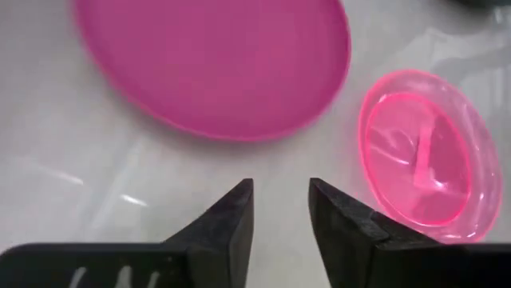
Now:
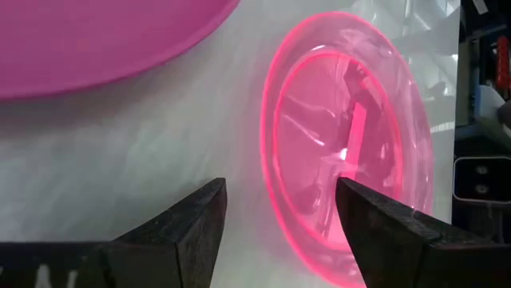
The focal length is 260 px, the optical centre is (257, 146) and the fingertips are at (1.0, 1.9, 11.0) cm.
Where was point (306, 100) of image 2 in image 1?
[386, 129]
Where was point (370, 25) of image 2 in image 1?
[429, 74]
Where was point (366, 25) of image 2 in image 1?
[426, 75]
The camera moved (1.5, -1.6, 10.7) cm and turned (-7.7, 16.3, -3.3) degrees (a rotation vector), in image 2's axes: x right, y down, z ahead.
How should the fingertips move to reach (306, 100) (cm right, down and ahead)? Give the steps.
Match in image 1: (386, 129)
Lens distortion: small
Without the rotation = (386, 129) rotated by (7.7, -16.3, 3.3) degrees = (306, 101)
Disparity in y = 101 - 100 = 1 px, too small to triangulate
Depth by eye ≈ 14.5 cm
Right of the camera = (x - centre x) × depth / focal length = (306 - 257) × 14.5 / 260 = 2.7 cm
Down from the camera = (y - centre y) × depth / focal length = (100 - 146) × 14.5 / 260 = -2.6 cm
Offset = (right, down, depth) - fingertips = (2.7, -2.6, 14.5) - (1.0, 1.9, 11.0) = (1.7, -4.5, 3.5) cm
Between the fingers? no
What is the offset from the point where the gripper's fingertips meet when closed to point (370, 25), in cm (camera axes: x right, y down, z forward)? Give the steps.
Match in image 1: (429, 74)
Lens distortion: small
Without the rotation = (429, 74) rotated by (7.7, -16.3, 3.3) degrees = (346, 54)
Disparity in y = 54 - 25 = 29 px
Pixels from centre = 54 - 146 = -92 px
Depth = (focal length × move down - pixels from centre × move ahead) / disparity = (260 × (-1.6) - (-92) × 10.7) / 29 = (-416 - (-984.4)) / 29 = 568.4 / 29 = 19.6 cm
Right of the camera = (x - centre x) × depth / focal length = (370 - 257) × 19.6 / 260 = 8.5 cm
Down from the camera = (y - centre y) × depth / focal length = (25 - 146) × 19.6 / 260 = -9.1 cm
Offset = (right, down, depth) - fingertips = (8.5, -9.1, 19.6) - (1.0, 1.9, 11.0) = (7.5, -11.0, 8.6) cm
Between the fingers? no
